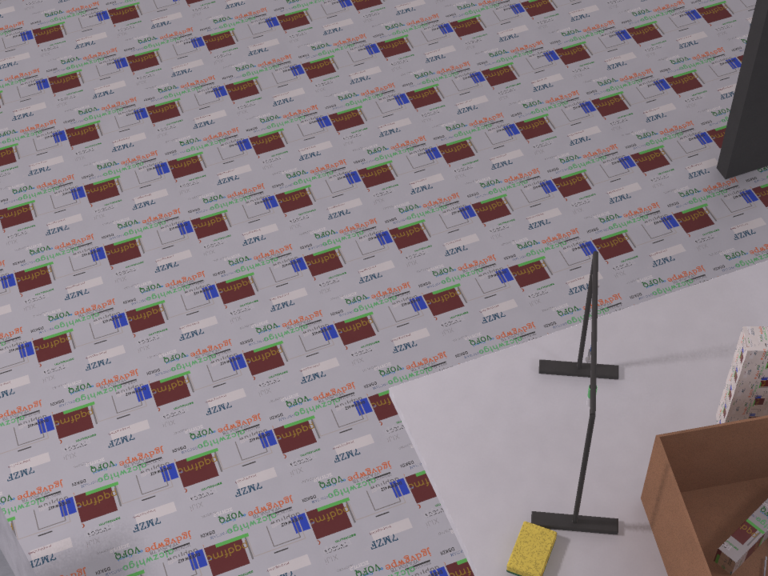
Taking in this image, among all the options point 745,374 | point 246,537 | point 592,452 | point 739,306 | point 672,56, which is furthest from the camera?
point 672,56

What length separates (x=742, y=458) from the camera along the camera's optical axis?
2386 mm

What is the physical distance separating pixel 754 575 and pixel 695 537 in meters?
0.26

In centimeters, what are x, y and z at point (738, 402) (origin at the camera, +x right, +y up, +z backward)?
(66.3, -21.4, -242.4)

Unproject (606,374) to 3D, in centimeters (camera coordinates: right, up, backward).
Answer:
(44.8, -17.3, -261.2)

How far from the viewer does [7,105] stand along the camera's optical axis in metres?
4.47

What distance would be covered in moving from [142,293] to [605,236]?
1.43 meters

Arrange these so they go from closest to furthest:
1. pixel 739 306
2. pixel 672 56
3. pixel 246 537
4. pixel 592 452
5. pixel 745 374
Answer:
pixel 745 374
pixel 592 452
pixel 739 306
pixel 246 537
pixel 672 56

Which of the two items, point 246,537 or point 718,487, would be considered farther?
point 246,537

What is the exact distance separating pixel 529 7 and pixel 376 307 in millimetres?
1478

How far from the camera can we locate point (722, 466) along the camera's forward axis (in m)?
2.40

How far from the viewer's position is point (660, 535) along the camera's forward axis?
235.0cm

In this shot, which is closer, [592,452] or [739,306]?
[592,452]

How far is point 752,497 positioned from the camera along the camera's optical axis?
2.44 m

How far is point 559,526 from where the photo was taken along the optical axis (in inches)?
94.50

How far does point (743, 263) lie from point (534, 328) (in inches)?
27.13

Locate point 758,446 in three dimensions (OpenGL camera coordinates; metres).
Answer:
(0.682, -0.288, -2.362)

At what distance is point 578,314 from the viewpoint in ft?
12.54

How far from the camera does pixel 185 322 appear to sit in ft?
12.64

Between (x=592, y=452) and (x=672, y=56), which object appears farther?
(x=672, y=56)

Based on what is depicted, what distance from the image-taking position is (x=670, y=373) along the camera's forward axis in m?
2.62

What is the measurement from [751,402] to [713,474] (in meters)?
0.15

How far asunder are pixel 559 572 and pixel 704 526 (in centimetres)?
28.7
